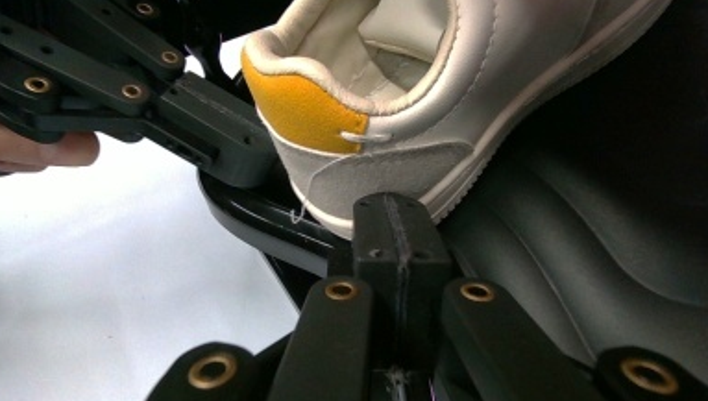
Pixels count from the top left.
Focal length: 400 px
**Estimate, in the real 3D scene, the distance from the surface at (400, 143) to the surface at (424, 231). I need it in cm. A rough figure will do. Digits only.**
3

**The surface at (596, 276) is further than the surface at (424, 231) by how much in cm? A rough figure will do. Digits only.**
3

**Which sits further from the lens, the surface at (457, 204) or the surface at (400, 143)?**
surface at (457, 204)

**Estimate the distance that separates the surface at (596, 276) and the surface at (457, 204). I need it in cm. A rough figure will do. Digits only.**
5

**Which is nearer in depth, the surface at (378, 272) or the surface at (108, 303)?**
surface at (378, 272)

